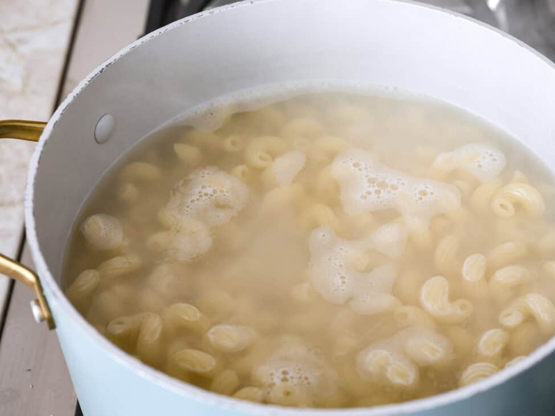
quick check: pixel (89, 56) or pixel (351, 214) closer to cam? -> Pixel (351, 214) is nearer.
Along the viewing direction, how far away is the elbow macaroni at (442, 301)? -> 541 millimeters, roughly.
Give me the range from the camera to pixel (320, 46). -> Depth: 613 millimeters.
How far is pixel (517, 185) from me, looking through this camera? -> The camera is 589 millimeters from pixel (517, 185).
